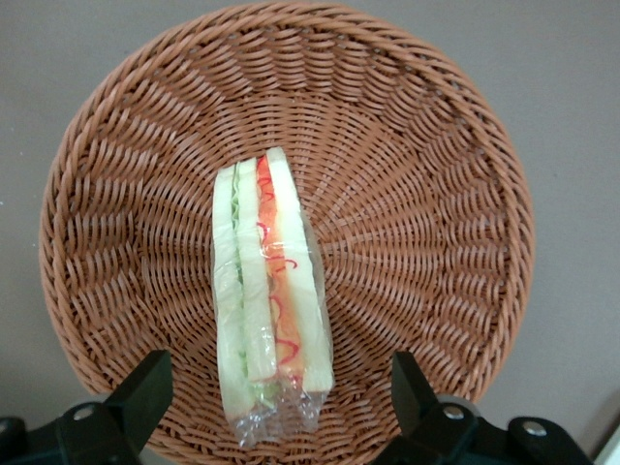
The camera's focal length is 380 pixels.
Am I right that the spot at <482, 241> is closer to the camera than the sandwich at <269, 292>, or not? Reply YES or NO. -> NO
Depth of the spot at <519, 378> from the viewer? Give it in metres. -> 0.294 metres
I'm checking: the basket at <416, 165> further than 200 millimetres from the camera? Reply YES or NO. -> YES
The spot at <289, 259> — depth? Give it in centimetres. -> 18.7 centimetres
